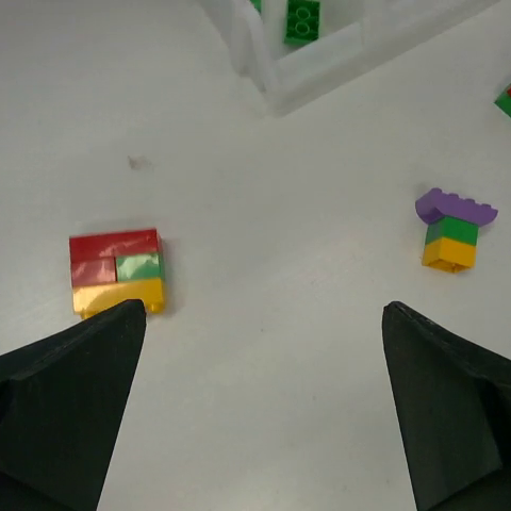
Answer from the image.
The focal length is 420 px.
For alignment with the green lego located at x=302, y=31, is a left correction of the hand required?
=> No.
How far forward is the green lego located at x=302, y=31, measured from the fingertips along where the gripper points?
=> 0.326m.
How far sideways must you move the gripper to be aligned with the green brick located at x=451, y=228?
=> Right: 0.153m.
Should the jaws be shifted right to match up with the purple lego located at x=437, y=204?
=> Yes.
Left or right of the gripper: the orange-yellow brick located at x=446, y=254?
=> Right.
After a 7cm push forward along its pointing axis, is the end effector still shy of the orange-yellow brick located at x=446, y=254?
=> Yes.
